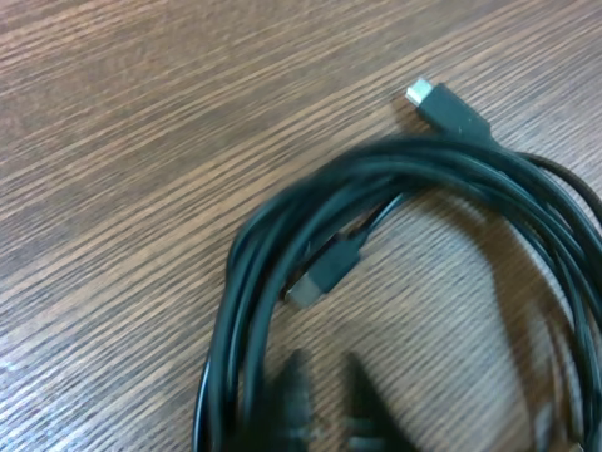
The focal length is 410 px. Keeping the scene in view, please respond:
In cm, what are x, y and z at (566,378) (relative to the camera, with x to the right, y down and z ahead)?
(8.6, 4.9, 12.4)

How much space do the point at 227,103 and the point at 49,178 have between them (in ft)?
0.184

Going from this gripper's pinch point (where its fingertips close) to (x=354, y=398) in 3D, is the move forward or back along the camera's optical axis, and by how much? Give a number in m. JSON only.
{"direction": "back", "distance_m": 0.027}

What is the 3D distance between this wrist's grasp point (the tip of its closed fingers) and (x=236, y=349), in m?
0.025

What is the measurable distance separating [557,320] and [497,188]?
5.0 centimetres

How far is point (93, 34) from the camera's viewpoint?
0.133 metres

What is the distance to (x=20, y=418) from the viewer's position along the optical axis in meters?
0.104

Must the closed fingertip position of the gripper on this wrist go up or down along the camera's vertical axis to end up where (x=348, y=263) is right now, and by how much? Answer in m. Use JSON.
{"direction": "up", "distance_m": 0.023}

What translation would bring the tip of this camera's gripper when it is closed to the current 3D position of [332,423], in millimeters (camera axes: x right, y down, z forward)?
(3, 21, 17)

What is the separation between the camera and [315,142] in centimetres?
13.4

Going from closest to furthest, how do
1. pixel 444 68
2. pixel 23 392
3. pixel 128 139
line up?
pixel 23 392, pixel 128 139, pixel 444 68

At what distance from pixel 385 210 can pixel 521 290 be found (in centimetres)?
5.4

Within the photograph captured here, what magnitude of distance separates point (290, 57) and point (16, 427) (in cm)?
13.2

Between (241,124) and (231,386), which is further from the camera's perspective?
(241,124)

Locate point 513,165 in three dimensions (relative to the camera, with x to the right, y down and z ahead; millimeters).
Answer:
(66, -19, 121)

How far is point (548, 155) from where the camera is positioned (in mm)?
147

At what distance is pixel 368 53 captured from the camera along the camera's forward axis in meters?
0.147

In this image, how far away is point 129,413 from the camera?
107 millimetres

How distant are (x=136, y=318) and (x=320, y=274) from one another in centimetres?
5.2

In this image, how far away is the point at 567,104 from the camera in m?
0.154

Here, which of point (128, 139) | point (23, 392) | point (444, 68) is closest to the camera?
point (23, 392)

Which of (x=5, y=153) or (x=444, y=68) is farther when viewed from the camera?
(x=444, y=68)

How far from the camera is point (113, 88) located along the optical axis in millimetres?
129

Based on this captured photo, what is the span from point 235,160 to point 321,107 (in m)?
0.035

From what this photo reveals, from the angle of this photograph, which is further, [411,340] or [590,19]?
[590,19]

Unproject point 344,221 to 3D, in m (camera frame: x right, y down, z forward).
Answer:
(0.013, -0.001, 0.123)

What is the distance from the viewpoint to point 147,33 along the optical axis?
13.6cm
